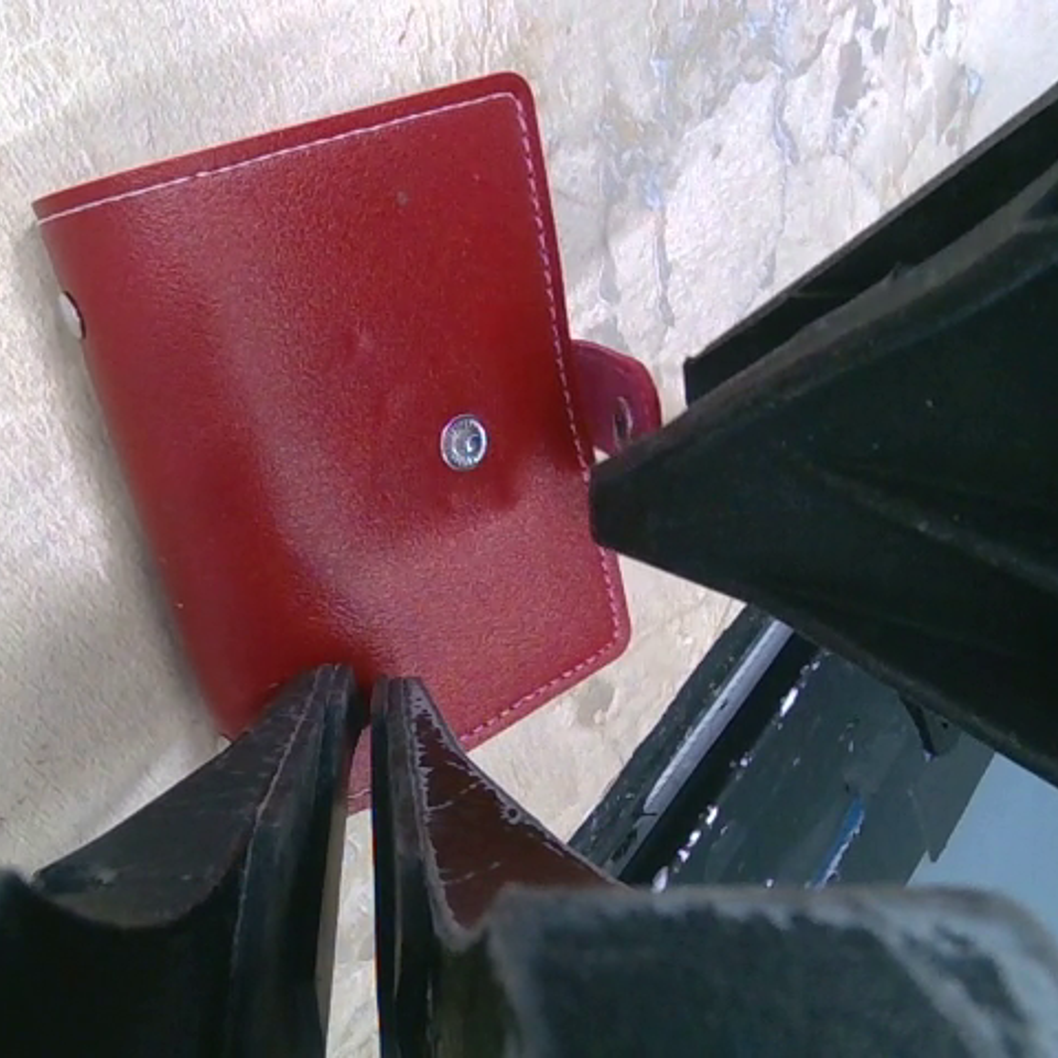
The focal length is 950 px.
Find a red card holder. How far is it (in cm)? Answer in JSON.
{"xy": [314, 281], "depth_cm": 13.6}
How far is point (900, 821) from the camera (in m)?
0.323
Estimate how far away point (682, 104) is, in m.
0.220
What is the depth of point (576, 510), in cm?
16.7
